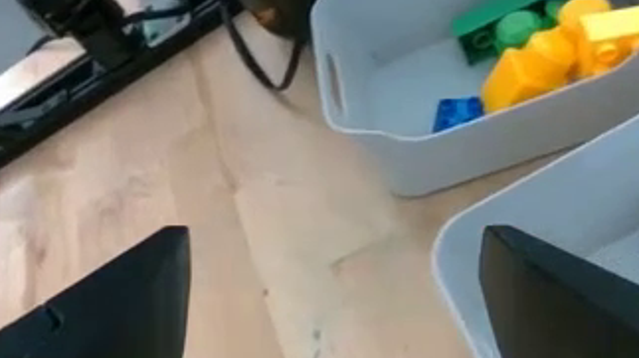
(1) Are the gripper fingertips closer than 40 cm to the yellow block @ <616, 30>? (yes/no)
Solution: yes
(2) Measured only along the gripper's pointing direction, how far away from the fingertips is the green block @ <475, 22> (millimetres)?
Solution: ~321 mm
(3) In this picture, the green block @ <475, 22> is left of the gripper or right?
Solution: right
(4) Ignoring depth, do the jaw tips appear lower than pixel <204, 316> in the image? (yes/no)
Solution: no
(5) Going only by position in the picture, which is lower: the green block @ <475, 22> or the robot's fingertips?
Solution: the robot's fingertips
